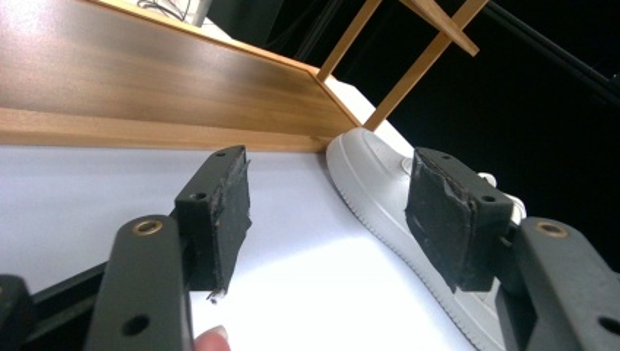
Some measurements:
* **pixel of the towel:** not found
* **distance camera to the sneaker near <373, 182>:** 12.4 inches
